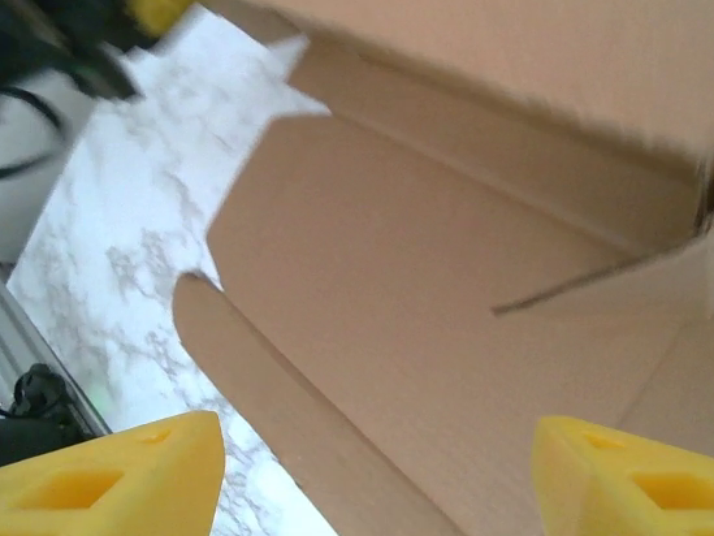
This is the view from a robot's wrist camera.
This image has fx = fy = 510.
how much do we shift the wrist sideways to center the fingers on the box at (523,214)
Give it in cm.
right 8.0 centimeters
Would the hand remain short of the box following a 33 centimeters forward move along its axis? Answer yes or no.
no
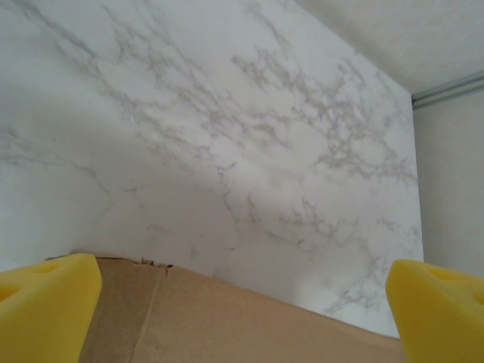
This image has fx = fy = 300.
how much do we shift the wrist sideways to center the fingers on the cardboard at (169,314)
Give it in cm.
left 7.1 centimeters
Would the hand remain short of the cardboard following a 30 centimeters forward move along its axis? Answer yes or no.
no
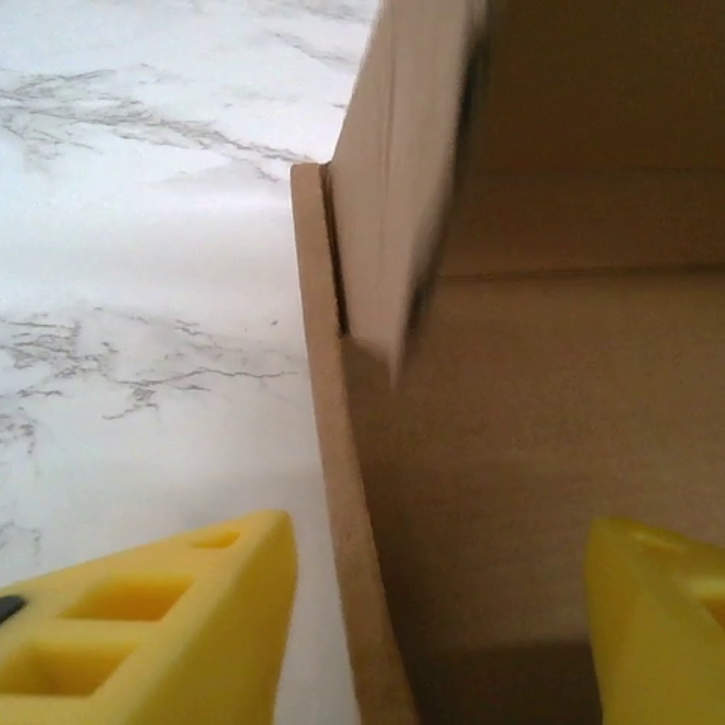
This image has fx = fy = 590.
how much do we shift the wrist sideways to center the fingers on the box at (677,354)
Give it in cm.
right 7.5 centimeters
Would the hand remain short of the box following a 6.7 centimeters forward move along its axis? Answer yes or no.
yes
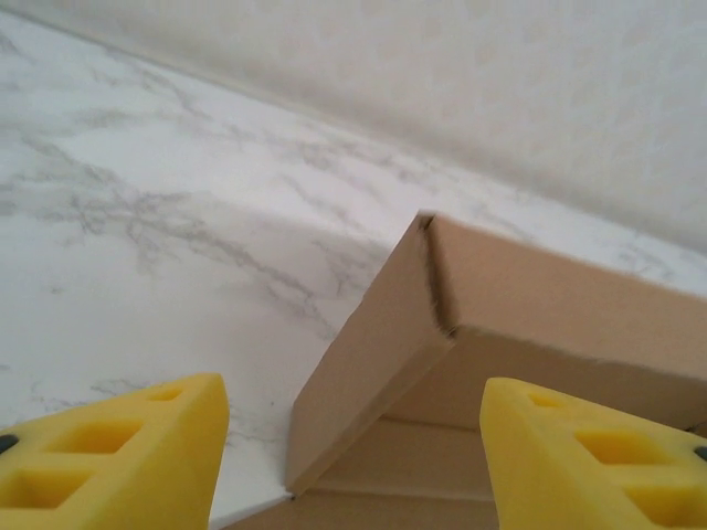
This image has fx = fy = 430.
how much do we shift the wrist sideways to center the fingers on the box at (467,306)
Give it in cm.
right 3.3 centimeters
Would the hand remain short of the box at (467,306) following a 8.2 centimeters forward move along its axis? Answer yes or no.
no
